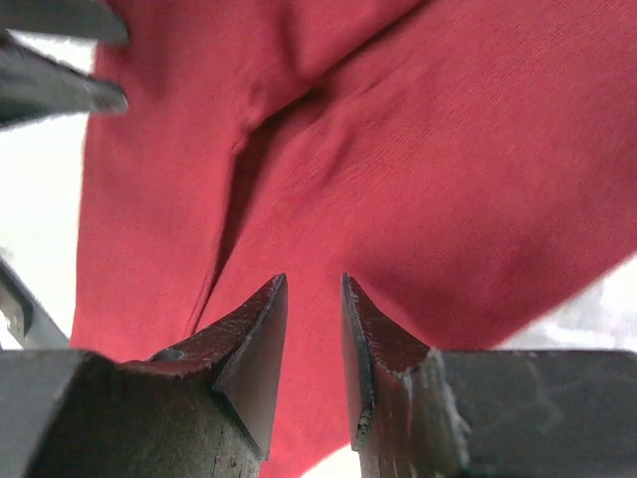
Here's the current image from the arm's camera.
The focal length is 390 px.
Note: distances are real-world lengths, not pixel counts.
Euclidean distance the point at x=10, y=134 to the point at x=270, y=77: 276 mm
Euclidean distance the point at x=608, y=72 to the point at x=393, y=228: 81 mm
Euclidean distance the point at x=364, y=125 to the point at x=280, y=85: 37 mm
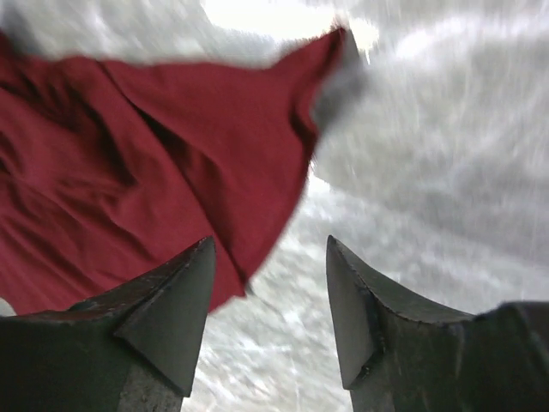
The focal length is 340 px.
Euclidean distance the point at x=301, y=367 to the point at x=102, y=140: 208 mm
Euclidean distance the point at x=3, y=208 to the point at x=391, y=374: 396 mm
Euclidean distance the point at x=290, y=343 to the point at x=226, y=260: 78 mm
